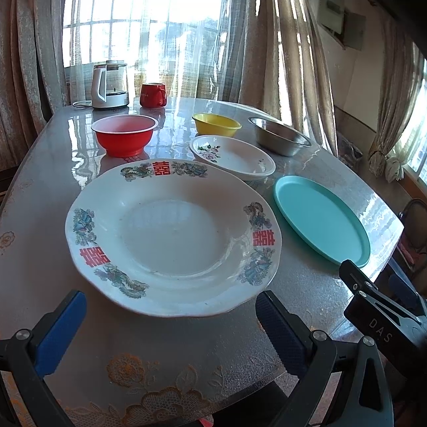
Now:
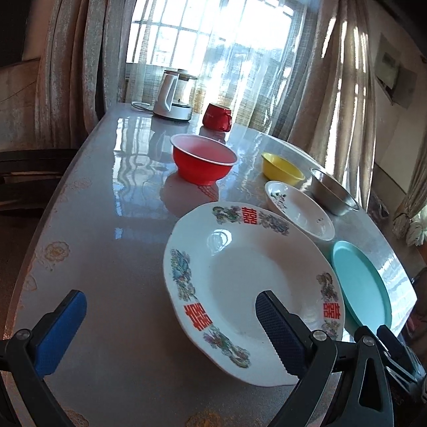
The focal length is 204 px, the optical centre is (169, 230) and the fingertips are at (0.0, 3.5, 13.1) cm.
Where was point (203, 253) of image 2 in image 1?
[113, 208]
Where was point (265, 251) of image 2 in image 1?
[183, 195]
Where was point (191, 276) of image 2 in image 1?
[93, 227]
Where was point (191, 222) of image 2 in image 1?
[98, 185]
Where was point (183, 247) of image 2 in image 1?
[88, 205]
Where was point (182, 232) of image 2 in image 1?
[88, 195]
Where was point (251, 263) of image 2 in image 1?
[168, 210]
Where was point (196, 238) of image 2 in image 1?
[104, 197]
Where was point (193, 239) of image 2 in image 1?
[102, 198]
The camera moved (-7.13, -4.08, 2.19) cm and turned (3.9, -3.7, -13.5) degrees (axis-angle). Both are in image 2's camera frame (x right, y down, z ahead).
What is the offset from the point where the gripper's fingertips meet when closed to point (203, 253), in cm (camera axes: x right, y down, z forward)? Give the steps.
In image 1: (113, 208)
Lens distortion: small
Without the rotation = (113, 208) rotated by (-3.9, 3.7, 13.5) degrees = (132, 211)
Disparity in x = 132 - 203 = -71 px
Pixels from centre = 132 - 169 = -37 px
Depth = (focal length * move right - pixels from centre * move ahead) / disparity = (204 * (-7.13) - (-37) * 2.19) / (-71) = (-1454.52 - (-81.03)) / (-71) = -1373.49 / (-71) = 19.3 cm
Right of the camera = (x - centre x) * depth / focal length = (203 - 169) * 19.3 / 204 = 3.2 cm
Down from the camera = (y - centre y) * depth / focal length = (253 - 230) * 19.3 / 204 = 2.2 cm
Offset = (right, down, depth) - fingertips = (3.2, 2.2, 19.3) - (0.0, 3.5, 13.1) = (3.2, -1.3, 6.2) cm
Would the fingertips close on that exact spot? no
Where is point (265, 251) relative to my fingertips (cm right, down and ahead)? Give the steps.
In image 1: (183, 195)
Lens distortion: too large to triangulate
Depth by eye ~ 21.6 cm
Right of the camera ~ 11.1 cm
Down from the camera ~ 2.4 cm
Offset = (right, down, depth) - fingertips = (11.1, 2.4, 21.6) - (0.0, 3.5, 13.1) = (11.1, -1.1, 8.5) cm
Would the fingertips close on that exact spot? no
